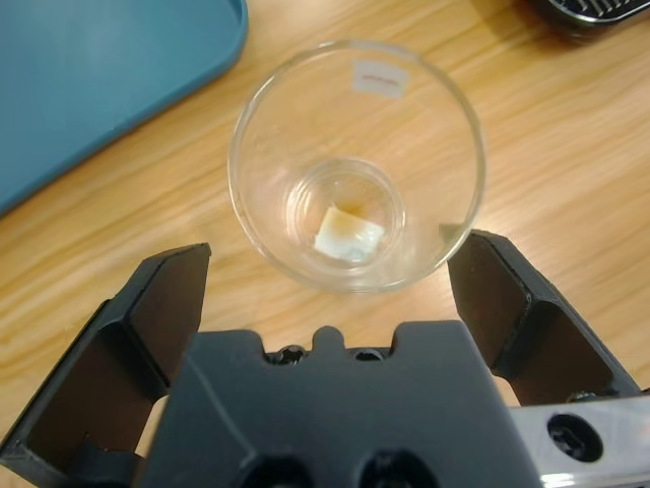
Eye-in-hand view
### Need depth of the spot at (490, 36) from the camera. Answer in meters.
0.16 meters.

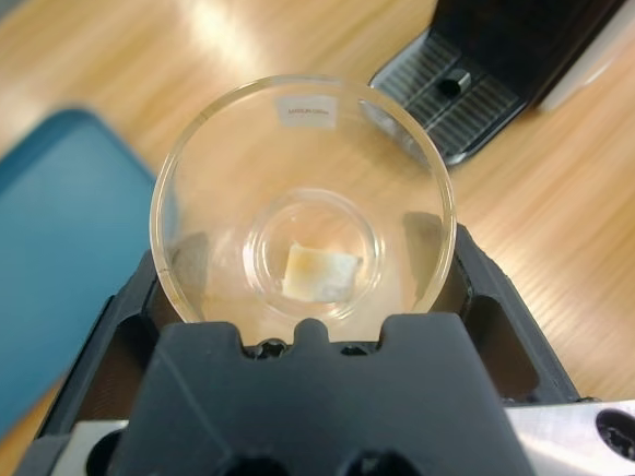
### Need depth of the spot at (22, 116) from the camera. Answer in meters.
0.27 meters.

